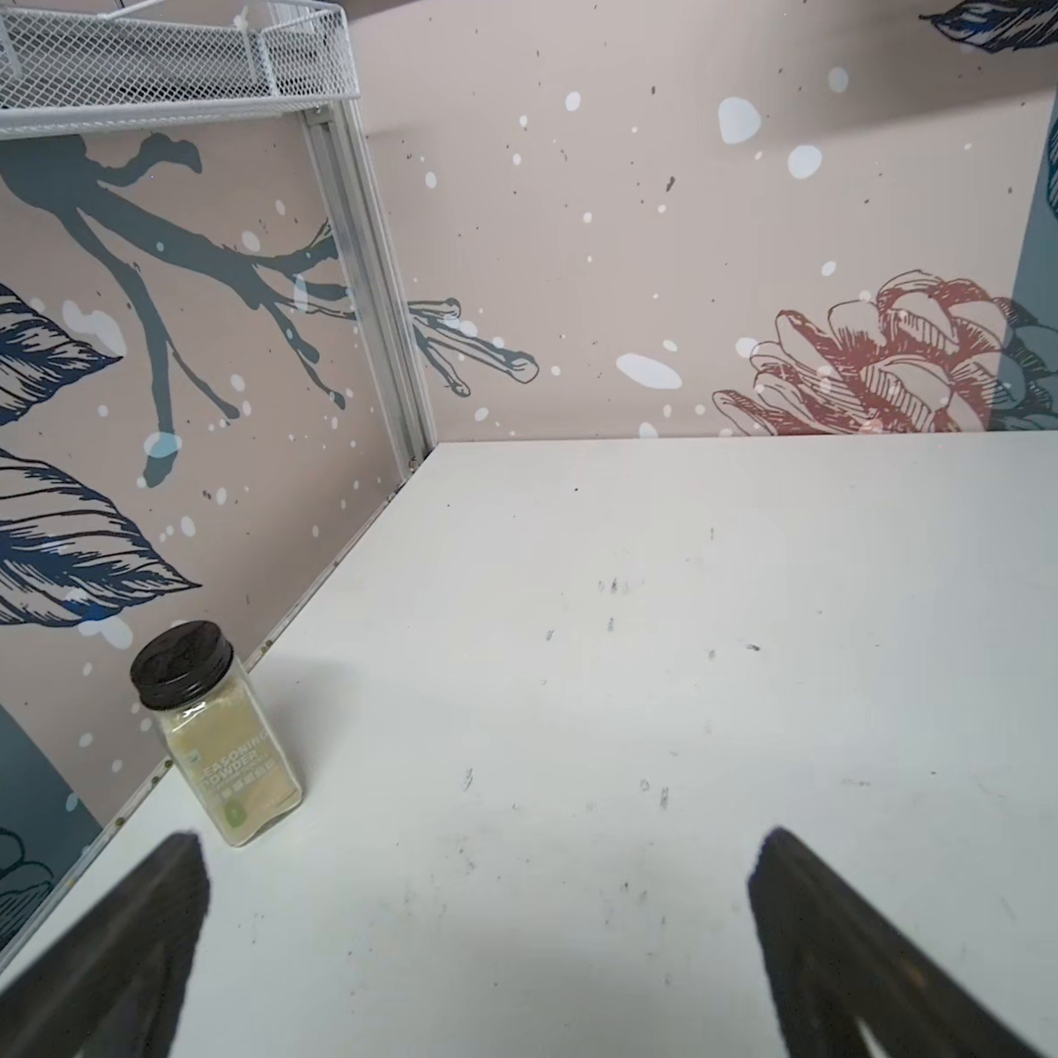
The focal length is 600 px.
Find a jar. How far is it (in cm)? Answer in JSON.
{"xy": [190, 681], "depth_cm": 26.6}
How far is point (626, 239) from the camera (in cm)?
54.6
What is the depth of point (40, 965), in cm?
6.8
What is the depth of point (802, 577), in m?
0.385
